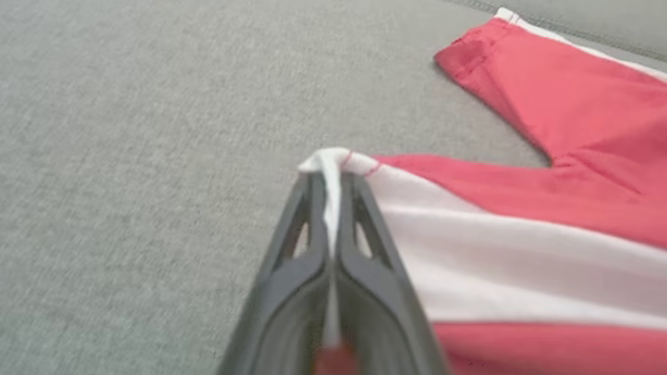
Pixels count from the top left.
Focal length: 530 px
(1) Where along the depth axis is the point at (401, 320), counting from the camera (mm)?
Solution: The camera is 72 mm from the point at (401, 320).
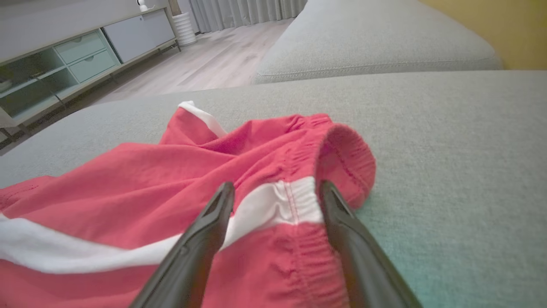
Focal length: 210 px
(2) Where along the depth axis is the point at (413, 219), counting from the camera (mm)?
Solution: The camera is 128 mm from the point at (413, 219).
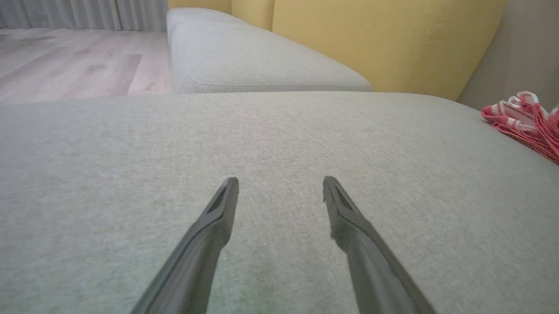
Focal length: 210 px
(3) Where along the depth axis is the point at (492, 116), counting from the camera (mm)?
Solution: The camera is 350 mm from the point at (492, 116).
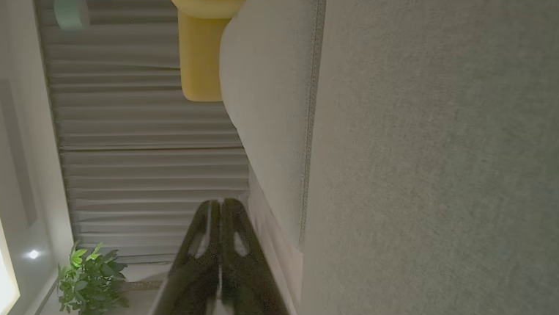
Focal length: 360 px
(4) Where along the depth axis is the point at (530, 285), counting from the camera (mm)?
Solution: The camera is 149 mm from the point at (530, 285).
